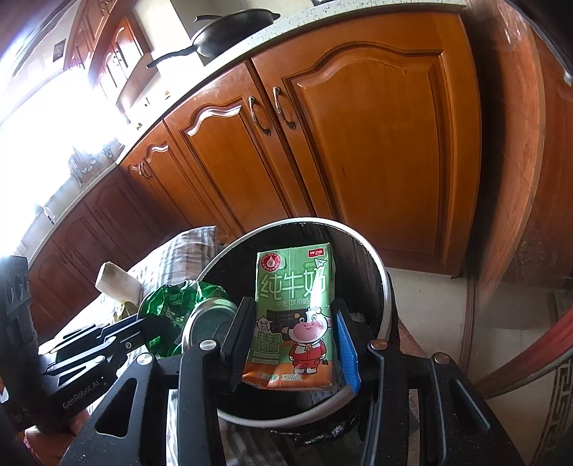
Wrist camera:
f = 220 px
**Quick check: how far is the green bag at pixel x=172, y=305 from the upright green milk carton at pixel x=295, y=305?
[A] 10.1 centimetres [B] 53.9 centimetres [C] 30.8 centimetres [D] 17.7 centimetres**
A

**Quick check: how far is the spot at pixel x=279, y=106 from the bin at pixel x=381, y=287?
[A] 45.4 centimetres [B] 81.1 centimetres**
A

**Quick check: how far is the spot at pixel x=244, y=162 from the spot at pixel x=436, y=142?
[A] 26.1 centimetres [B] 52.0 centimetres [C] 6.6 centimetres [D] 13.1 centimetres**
B

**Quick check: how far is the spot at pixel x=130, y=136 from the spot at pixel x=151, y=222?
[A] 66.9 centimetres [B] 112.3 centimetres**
A

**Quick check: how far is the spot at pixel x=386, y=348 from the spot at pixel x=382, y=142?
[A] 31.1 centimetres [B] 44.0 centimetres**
B

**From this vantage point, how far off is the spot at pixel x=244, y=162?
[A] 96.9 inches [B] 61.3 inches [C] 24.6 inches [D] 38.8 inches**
C

